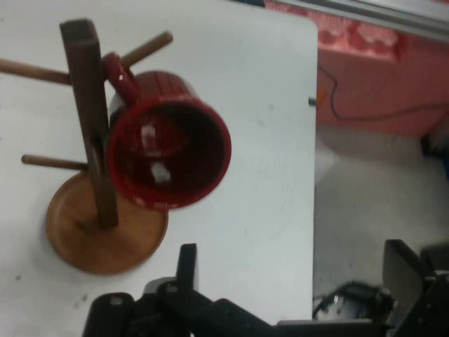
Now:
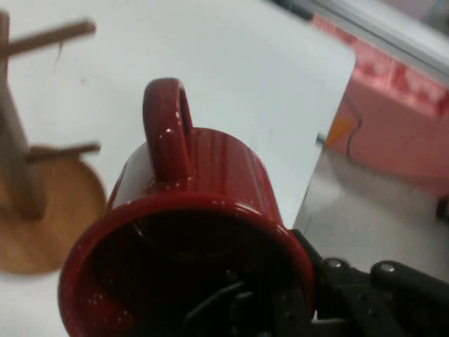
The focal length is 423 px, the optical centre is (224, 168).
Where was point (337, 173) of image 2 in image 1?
[326, 141]
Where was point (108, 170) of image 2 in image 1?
hidden
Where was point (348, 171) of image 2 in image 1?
[334, 137]
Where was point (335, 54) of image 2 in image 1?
[299, 31]
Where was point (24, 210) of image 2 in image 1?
[104, 218]
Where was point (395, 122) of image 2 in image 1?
[362, 80]
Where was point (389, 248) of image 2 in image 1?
[392, 193]
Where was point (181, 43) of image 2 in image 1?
[172, 58]
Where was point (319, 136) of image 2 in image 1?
[310, 99]
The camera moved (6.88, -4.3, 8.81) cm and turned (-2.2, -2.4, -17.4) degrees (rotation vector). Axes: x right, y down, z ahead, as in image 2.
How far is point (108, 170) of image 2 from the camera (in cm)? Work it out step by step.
In image 1: hidden, so can't triangulate
Depth ≈ 50.9 cm
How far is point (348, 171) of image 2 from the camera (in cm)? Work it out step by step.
In image 1: (334, 137)
Lens distortion: small
Corrected for the turn = (334, 137) rotated by (2.2, 2.4, 17.4) degrees = (360, 158)
Shift in y = 158 - 171 = -13 px
Pixels from centre = 158 - 168 = -10 px
Depth = (focal length · move down - pixels from centre · move ahead) / shift = (423 · (-4.3) - (-10) · 8.81) / (-13) = (-1818.9 - (-88.1)) / (-13) = -1730.8 / (-13) = 133.1 cm
